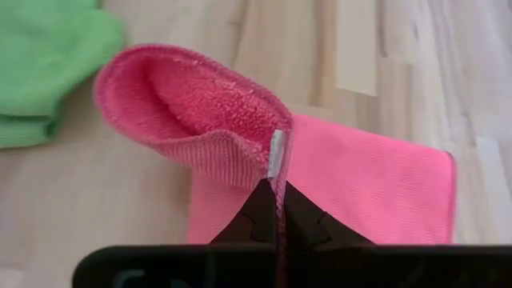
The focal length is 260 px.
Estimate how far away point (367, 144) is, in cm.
21.0
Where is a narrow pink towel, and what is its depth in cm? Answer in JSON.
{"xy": [182, 104], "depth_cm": 13.6}
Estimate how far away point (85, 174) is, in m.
0.176
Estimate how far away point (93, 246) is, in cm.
16.0
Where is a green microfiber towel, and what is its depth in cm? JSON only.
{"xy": [62, 36], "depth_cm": 20.3}
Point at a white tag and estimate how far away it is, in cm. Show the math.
Position in the image: (278, 137)
Endpoints: (273, 177), (279, 130)
Size in the image = √((279 − 273)² + (177 − 130)²) = 47 px
Physical size ≈ 2.0 cm
Distance from the camera = focal length × physical size / size in the image = 260 × 2.0 / 47 = 11.1 cm
